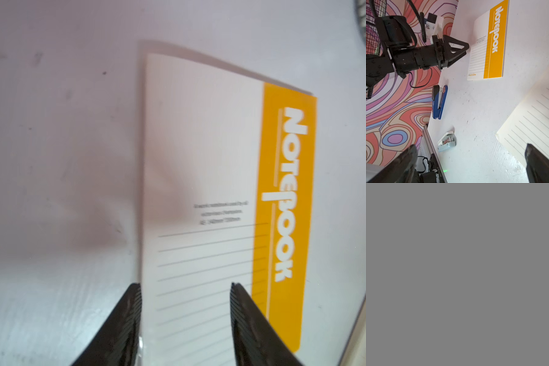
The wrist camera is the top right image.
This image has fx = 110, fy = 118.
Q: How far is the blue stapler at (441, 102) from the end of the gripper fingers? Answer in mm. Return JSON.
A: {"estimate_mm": 440}
